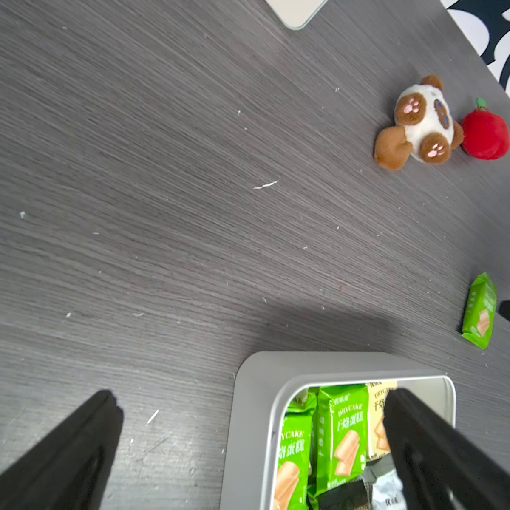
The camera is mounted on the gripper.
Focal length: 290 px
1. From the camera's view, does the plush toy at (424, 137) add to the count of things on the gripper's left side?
no
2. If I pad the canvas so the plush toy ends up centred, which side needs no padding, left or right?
left
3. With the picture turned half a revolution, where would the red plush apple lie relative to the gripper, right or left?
left
